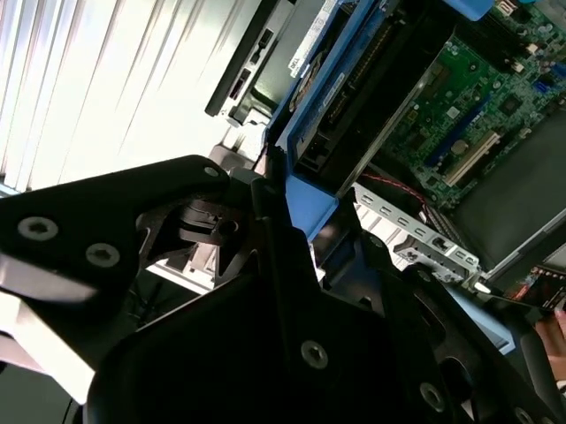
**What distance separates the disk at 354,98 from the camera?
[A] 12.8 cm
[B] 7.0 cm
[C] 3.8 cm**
[A]

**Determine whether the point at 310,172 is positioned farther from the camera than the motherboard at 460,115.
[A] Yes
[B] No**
[B]

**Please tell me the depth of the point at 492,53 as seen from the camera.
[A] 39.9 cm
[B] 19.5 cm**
[A]

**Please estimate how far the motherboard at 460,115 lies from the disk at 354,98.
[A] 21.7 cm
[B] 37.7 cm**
[B]

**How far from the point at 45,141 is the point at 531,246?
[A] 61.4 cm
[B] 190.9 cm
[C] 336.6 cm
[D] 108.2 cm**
[A]

